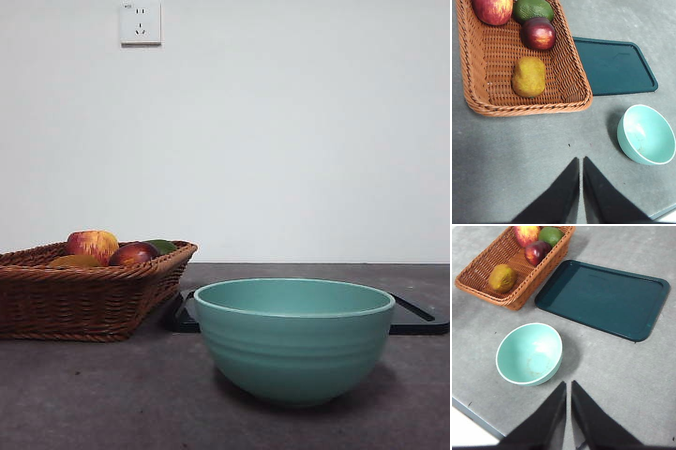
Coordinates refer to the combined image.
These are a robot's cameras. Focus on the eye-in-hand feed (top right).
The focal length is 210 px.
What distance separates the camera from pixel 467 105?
346 mm

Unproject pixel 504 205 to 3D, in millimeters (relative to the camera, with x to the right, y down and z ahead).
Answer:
(-80, 128, 298)

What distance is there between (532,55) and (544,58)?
24 millimetres

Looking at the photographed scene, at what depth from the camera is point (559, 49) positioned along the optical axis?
1.418 ft

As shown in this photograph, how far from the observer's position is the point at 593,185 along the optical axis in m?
0.088

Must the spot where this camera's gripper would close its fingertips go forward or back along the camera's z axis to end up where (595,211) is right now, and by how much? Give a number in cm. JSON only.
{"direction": "back", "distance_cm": 4.3}

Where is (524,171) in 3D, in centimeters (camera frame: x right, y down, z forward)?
(-5.9, 9.0, 32.9)

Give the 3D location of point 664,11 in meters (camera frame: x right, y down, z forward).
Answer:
(0.390, -0.392, 0.804)

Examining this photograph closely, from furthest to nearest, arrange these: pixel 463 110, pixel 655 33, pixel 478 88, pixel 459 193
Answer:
pixel 655 33 → pixel 463 110 → pixel 478 88 → pixel 459 193

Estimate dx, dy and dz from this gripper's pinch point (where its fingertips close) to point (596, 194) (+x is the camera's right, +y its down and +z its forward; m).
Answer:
(0.001, 0.002, -0.042)

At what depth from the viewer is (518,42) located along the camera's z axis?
0.430m

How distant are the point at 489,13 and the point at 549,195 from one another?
388 millimetres

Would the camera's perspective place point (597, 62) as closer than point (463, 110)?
No

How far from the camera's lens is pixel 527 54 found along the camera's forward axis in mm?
428

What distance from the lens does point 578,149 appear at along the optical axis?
1.242ft

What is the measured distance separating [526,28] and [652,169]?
37.1cm

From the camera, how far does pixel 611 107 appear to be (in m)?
0.459

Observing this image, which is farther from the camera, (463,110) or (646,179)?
(646,179)

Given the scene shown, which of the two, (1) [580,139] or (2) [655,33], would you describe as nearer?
(1) [580,139]

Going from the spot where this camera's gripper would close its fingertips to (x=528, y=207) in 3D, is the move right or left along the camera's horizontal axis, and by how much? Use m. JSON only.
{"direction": "left", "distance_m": 0.024}

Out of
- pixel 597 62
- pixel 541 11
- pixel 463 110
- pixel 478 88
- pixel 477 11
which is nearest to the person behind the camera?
pixel 478 88

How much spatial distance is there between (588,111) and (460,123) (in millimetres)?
226

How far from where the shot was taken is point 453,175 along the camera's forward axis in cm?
29.4

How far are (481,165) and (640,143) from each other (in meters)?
0.305

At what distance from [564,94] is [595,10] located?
354 millimetres

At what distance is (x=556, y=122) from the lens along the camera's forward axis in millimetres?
390

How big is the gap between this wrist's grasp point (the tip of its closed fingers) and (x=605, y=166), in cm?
27.6
